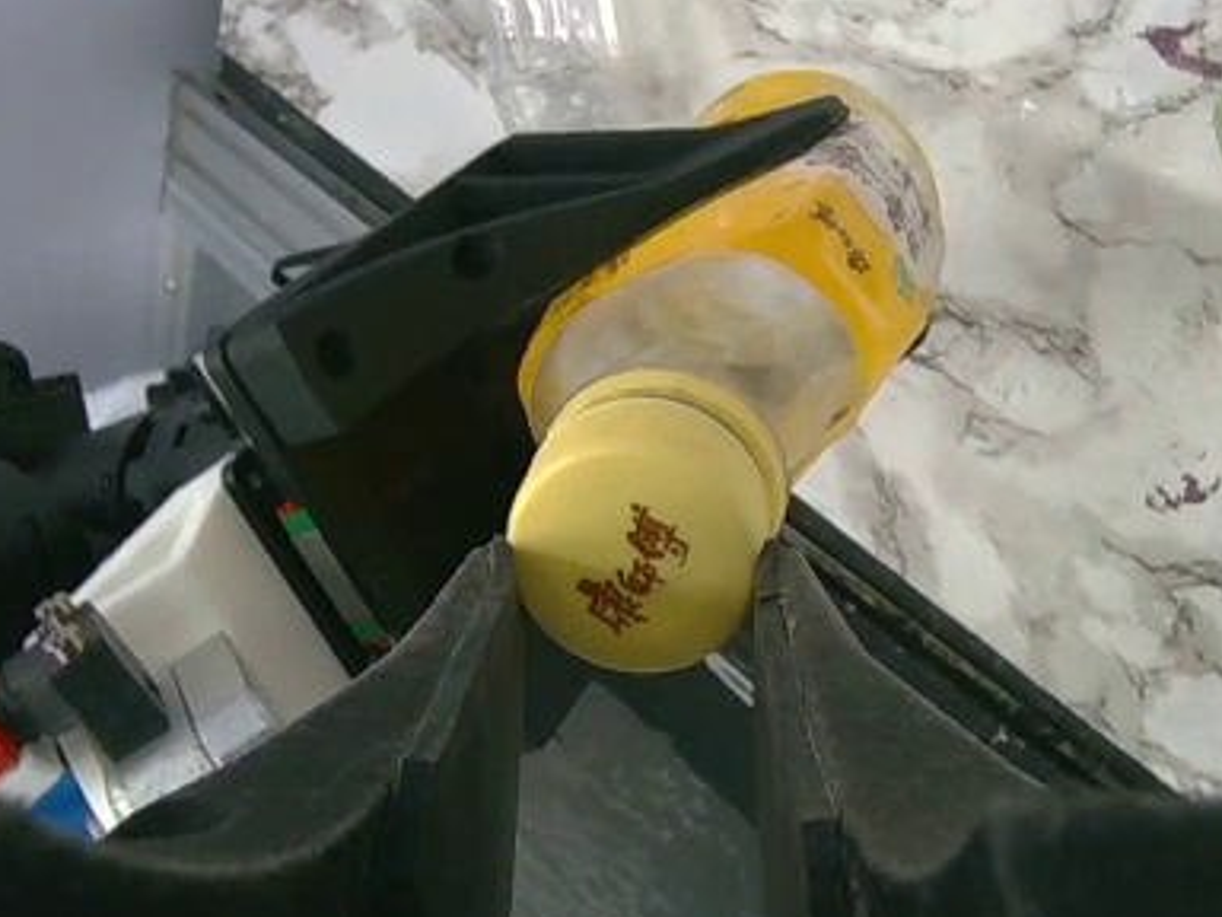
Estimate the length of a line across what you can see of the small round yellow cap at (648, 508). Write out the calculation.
Physical size ≈ 3.5 cm
Endpoints: (591, 661), (698, 378)
Size in pixels = sqrt((698 - 591)^2 + (661 - 378)^2) = 303 px
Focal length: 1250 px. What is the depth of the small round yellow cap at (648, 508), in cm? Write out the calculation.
Depth = focal length * physical size / size in pixels = 1250 * 3.5 / 303 = 14.4 cm
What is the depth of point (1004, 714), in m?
0.453
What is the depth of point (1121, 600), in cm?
41.2
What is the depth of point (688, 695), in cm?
55.7
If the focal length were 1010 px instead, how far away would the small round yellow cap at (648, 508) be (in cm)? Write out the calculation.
Depth = focal length * physical size / size in pixels = 1010 * 3.5 / 303 = 11.7 cm
